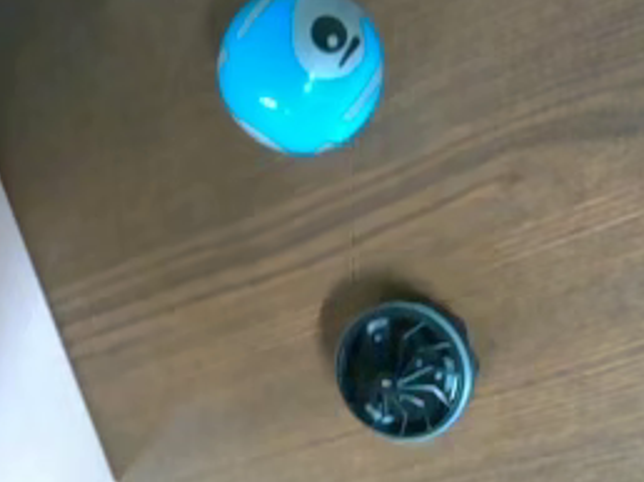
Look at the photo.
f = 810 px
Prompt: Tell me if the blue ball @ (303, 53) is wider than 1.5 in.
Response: Yes

